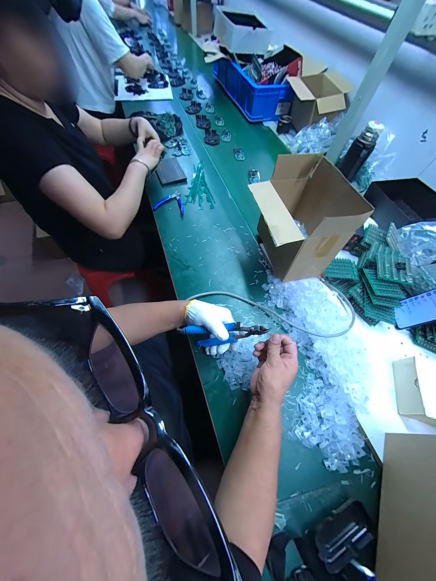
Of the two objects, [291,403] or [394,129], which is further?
[394,129]

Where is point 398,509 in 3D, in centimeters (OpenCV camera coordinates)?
(30.0, 36.4, 31.7)

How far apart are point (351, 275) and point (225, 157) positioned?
0.766 meters

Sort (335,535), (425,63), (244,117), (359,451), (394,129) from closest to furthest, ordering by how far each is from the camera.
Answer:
(335,535) < (359,451) < (425,63) < (394,129) < (244,117)

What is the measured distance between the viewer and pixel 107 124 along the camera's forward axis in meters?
0.739

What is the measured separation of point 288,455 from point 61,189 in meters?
0.783

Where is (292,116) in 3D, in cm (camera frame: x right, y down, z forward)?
(38.3, -88.2, 105.5)

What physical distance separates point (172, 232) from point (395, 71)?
0.977 meters

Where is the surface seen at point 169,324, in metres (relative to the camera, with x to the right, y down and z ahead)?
(-0.114, 0.084, 0.486)

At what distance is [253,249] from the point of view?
656mm

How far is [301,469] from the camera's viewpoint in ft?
1.269

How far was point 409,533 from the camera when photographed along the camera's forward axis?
29.5cm

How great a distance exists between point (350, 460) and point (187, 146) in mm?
1160

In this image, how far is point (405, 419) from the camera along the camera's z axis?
43.0 centimetres

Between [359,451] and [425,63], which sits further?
[425,63]

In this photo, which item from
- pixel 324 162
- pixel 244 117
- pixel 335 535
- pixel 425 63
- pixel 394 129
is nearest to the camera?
pixel 335 535

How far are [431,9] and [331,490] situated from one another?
45.34 inches

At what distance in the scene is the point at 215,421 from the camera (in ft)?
1.384

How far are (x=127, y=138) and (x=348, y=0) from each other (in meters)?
1.804

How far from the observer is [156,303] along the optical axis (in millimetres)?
491

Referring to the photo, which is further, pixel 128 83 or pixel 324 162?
pixel 128 83

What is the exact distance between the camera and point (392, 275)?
1.694 ft

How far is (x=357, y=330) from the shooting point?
0.491 metres
